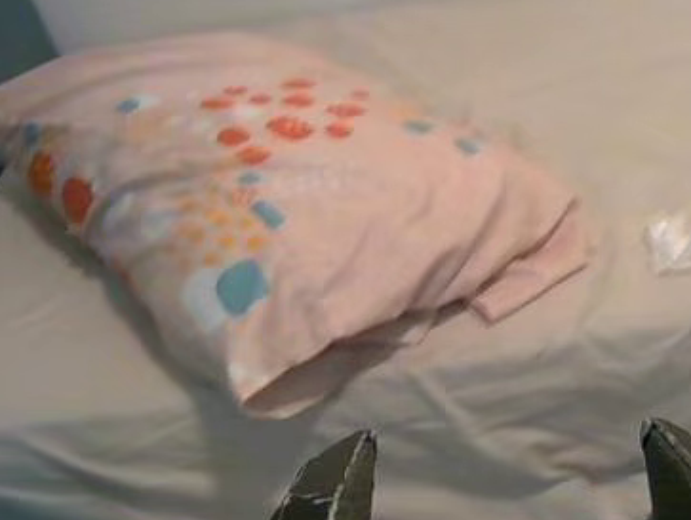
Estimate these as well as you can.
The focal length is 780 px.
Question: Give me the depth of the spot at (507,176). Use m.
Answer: ~0.697m

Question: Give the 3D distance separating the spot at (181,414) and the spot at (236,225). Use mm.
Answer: ~163mm

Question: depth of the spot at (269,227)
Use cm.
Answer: ~62.9cm

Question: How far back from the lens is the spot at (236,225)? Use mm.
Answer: ~642mm

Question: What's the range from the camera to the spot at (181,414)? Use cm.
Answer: ~66.0cm

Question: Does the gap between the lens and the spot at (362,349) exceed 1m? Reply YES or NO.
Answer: NO

